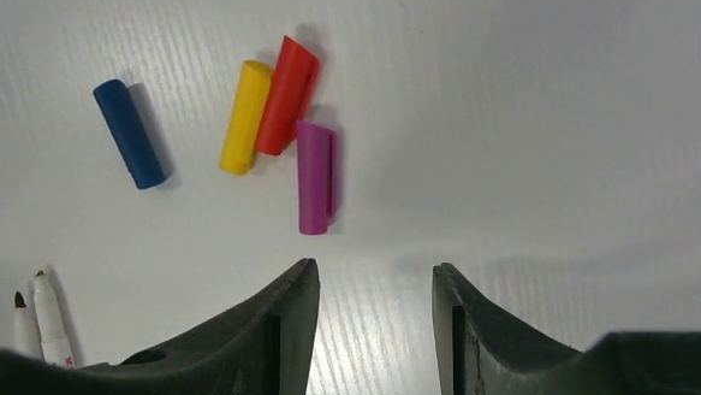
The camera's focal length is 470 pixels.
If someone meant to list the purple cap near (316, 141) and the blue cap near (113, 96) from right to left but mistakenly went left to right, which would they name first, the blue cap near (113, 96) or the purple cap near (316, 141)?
the blue cap
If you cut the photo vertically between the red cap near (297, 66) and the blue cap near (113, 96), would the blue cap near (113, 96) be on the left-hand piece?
yes
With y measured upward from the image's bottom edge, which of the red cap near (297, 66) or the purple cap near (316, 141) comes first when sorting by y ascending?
the purple cap
